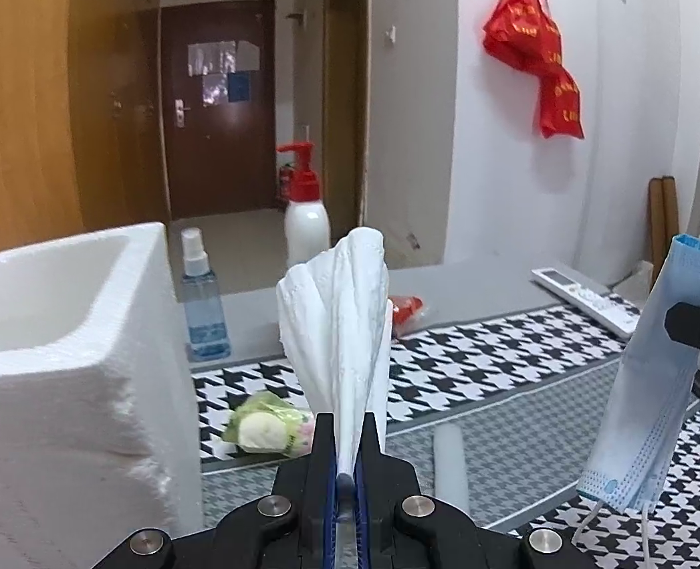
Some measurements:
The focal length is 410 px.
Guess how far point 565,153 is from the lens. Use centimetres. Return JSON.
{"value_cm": 152.4}
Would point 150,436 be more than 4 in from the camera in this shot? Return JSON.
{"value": true}
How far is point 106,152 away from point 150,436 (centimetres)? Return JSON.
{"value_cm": 174.7}
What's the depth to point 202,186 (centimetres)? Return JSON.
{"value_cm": 360.4}
